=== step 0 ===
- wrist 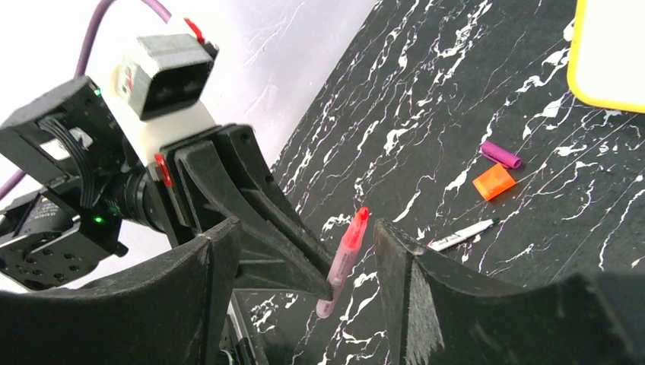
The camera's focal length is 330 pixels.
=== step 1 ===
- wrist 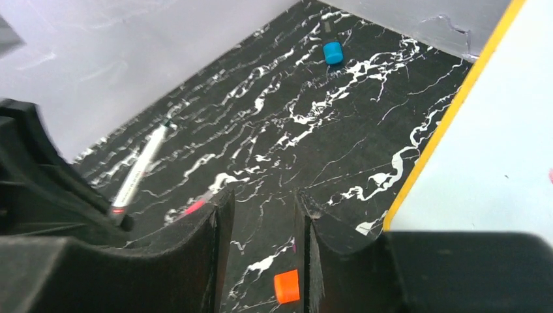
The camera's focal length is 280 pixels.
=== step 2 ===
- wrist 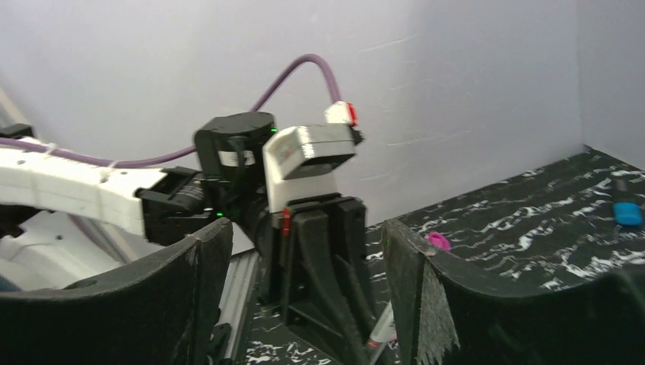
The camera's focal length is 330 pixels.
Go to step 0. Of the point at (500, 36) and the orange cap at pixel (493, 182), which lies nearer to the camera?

The orange cap at pixel (493, 182) is nearer.

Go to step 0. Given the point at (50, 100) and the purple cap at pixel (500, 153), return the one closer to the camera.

The point at (50, 100), I think.

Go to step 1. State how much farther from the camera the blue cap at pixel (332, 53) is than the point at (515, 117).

The gap is 25.7 cm.

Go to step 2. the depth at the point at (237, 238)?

That's 77.0 cm.

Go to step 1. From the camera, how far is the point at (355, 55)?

The point at (355, 55) sits about 42.9 cm away.

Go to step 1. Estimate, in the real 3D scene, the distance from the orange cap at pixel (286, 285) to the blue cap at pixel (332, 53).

About 32.8 cm.

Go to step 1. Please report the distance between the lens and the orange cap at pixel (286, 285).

The camera is 26.4 cm from the orange cap at pixel (286, 285).

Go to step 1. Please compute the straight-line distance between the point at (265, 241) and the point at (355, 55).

Approximately 30.5 cm.

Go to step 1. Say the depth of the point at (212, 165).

That's 39.6 cm.

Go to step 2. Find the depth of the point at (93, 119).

Looks like 62.9 cm.

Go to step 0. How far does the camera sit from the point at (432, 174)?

The depth is 38.5 cm.

